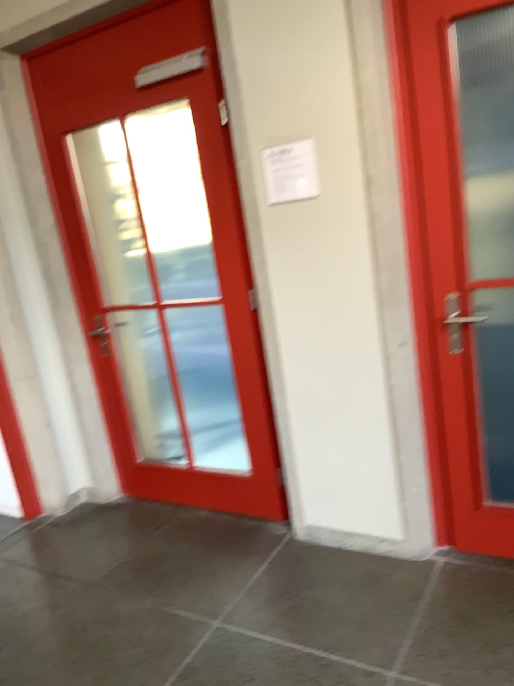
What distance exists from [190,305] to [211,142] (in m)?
0.74

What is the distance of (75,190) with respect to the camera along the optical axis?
2875mm

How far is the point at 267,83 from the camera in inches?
85.0

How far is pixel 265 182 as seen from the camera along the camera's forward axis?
7.44 ft

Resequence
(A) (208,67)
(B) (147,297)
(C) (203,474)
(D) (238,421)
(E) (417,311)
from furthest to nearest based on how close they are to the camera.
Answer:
1. (B) (147,297)
2. (C) (203,474)
3. (D) (238,421)
4. (A) (208,67)
5. (E) (417,311)

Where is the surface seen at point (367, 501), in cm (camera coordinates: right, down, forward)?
(46, 68, 245)

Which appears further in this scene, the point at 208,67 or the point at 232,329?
the point at 232,329

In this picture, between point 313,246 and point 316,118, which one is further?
point 313,246

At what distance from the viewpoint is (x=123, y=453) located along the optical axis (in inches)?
128

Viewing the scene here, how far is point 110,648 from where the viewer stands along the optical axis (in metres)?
2.14

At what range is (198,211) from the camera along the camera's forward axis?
255 centimetres

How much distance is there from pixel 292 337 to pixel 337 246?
428 mm

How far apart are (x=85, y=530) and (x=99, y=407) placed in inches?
25.2

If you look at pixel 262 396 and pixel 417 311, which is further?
pixel 262 396

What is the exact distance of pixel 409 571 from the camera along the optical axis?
2.31 m

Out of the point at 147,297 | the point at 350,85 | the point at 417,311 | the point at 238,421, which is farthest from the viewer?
the point at 147,297

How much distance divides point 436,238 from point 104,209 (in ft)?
6.16

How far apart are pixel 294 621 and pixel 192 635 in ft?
1.25

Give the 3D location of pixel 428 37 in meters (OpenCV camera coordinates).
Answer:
(0.56, -0.99, 1.89)

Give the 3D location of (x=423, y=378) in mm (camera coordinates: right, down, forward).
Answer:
(632, 141, 2211)

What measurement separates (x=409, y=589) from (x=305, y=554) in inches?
19.3

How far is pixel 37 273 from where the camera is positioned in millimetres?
3092

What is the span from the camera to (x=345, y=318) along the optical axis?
2.27 metres
